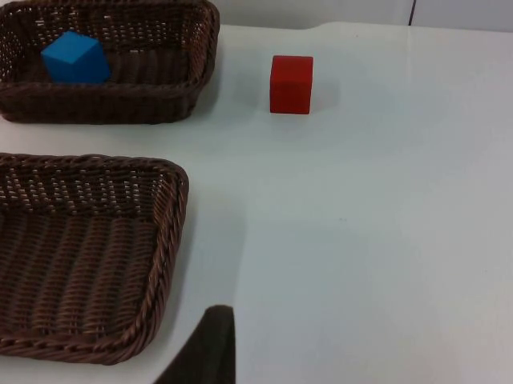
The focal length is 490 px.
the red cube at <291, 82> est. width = 4.8 centimeters
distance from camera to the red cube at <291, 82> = 56.2 centimeters
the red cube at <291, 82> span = 6.7 centimeters
